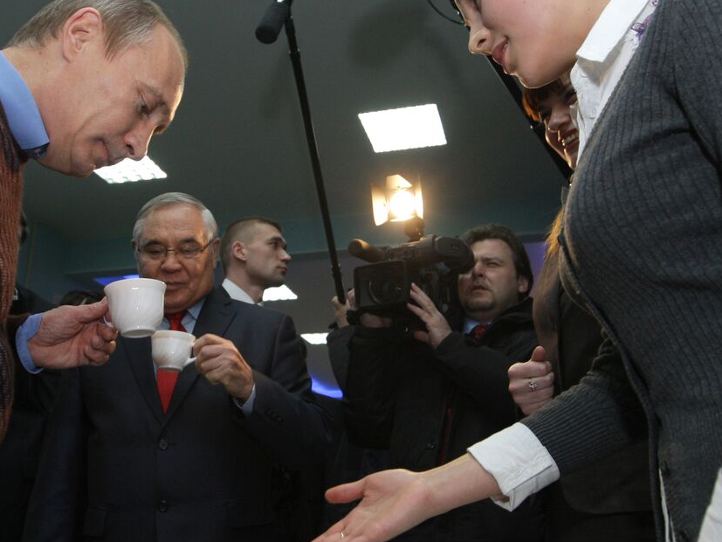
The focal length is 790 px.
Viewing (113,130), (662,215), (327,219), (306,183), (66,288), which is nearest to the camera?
(662,215)

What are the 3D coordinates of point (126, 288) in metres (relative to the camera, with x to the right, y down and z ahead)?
(-0.43, 0.03, 1.42)

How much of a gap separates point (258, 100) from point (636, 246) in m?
4.50

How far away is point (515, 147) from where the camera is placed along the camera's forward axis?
5585mm

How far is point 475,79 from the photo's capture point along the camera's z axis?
4783mm

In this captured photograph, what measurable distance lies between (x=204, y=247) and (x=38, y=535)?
0.87 m

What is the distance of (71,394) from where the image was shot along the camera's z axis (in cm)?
196

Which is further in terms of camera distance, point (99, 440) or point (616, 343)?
point (99, 440)

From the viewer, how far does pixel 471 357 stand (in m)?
2.07

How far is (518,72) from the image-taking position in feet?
3.11

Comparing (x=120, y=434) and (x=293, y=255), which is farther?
(x=293, y=255)

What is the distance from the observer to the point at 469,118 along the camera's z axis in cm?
523

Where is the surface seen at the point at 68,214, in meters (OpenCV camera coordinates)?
(-2.54, -0.49, 6.77)

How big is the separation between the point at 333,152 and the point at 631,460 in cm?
450

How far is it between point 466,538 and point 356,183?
439cm

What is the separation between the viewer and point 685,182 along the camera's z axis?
652 millimetres

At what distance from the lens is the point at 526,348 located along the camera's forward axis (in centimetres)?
226

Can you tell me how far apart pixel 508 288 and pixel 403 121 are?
290cm

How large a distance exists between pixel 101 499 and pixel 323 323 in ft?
23.7

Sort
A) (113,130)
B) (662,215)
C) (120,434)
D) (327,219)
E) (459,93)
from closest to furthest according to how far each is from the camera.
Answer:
(662,215), (113,130), (120,434), (327,219), (459,93)

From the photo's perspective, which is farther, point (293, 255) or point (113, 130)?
point (293, 255)

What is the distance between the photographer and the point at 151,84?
133 cm

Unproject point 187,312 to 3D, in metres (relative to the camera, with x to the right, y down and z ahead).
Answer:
(-0.50, 0.12, 2.23)
